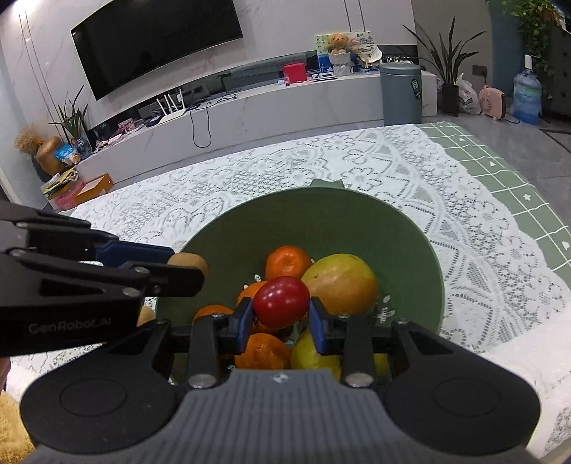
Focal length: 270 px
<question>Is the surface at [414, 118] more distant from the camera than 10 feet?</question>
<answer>no</answer>
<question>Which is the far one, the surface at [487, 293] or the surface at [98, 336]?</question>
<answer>the surface at [487, 293]</answer>
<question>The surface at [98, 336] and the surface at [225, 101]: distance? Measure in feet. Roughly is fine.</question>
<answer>6 feet</answer>
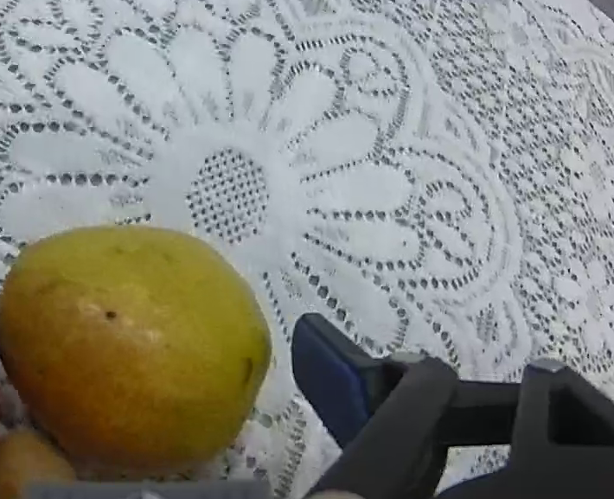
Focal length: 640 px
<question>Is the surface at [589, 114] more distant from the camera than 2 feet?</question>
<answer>no</answer>
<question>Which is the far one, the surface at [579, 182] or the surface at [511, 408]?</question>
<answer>the surface at [579, 182]</answer>
